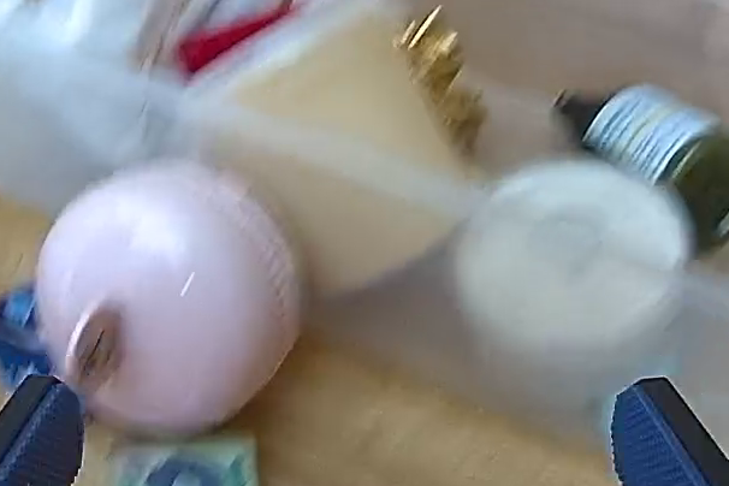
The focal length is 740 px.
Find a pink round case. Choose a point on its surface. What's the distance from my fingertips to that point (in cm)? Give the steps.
Where the fingertips would meet: pixel (349, 398), depth ≈ 12.9 cm
Pink round case: pixel (164, 282), depth ≈ 15.1 cm
Ahead = object depth - fingertip depth = 15.1 - 12.9 = 2.2 cm
Right of the fingertips ≈ -3.8 cm
Down from the fingertips ≈ -1.8 cm
Total distance = √(ahead² + right² + down²) = √(2.2² + (-3.8)² + (-1.8)²) = 4.7 cm
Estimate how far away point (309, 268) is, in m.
0.19
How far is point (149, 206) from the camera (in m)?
0.16
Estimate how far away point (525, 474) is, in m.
0.18
